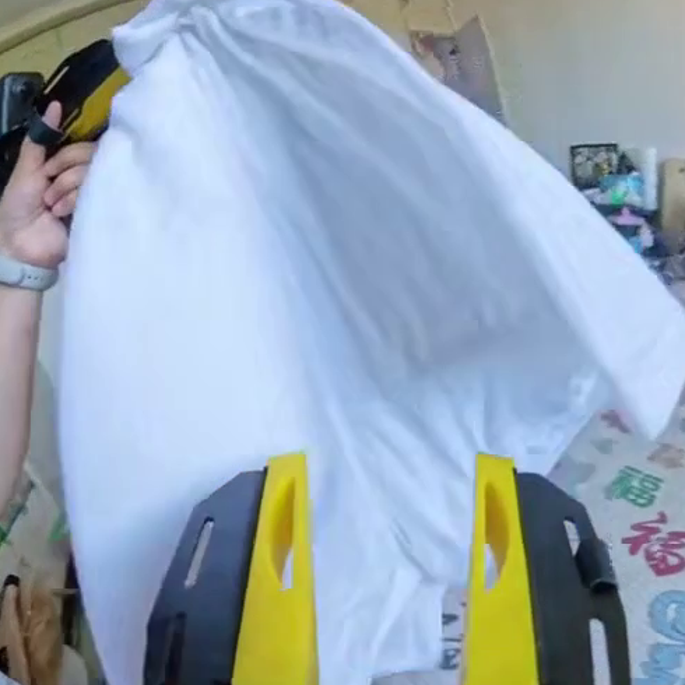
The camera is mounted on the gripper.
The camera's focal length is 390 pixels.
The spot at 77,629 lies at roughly 3.7 ft from the camera.
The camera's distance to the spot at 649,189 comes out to 5.3 ft.
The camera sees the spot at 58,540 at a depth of 4.6 ft.
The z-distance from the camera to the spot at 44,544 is 4.2 ft.
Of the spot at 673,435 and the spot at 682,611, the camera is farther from the spot at 673,435.
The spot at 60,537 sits 4.7 ft from the camera.
